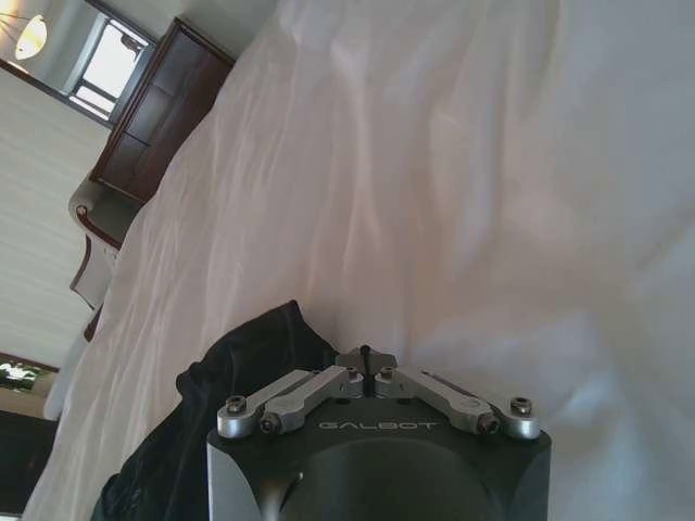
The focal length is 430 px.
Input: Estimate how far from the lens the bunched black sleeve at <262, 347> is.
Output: Estimated at 0.307 metres.
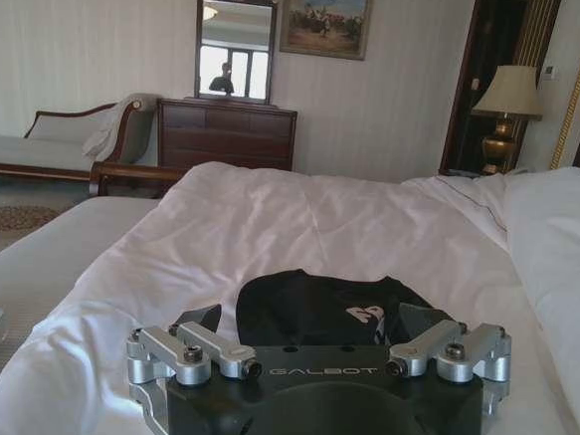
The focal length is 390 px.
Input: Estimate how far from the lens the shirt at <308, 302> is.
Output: Estimated at 0.610 metres.
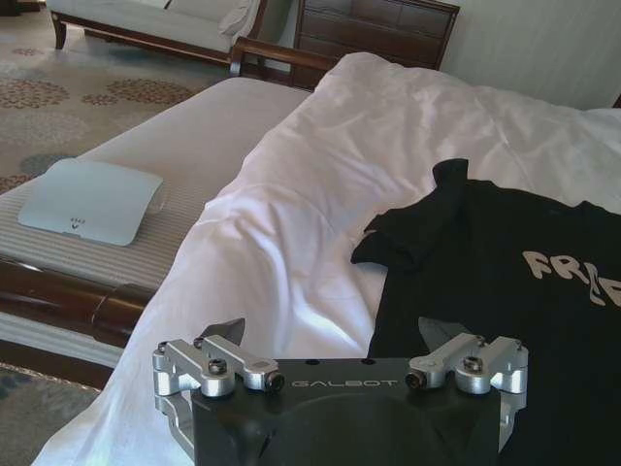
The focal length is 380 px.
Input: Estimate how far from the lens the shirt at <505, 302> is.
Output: Estimated at 0.394 metres.
